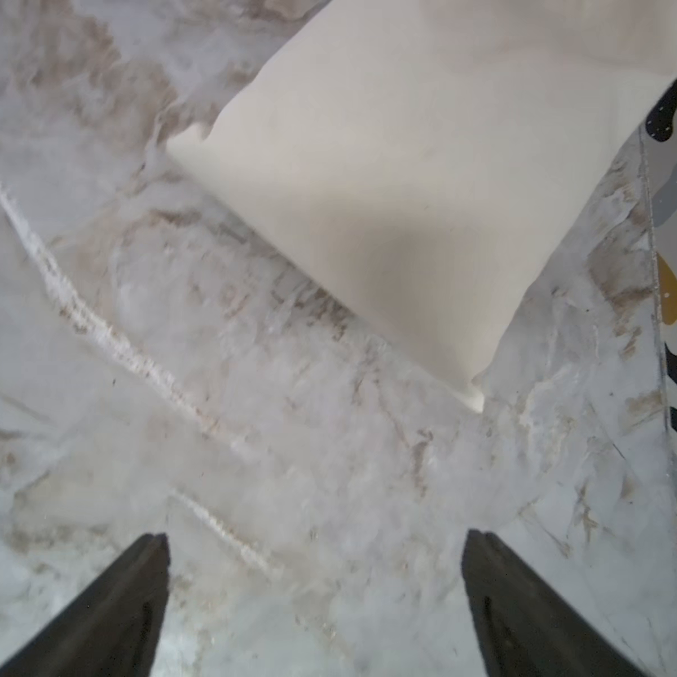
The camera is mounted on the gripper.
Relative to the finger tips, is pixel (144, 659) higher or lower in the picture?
Lower.
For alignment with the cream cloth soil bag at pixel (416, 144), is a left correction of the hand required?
no
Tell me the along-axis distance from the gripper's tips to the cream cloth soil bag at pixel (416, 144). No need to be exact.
9 cm.
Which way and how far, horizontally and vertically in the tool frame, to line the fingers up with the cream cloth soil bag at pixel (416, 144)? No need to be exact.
3 cm right; 8 cm up.
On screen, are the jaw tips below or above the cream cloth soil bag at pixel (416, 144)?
Below.
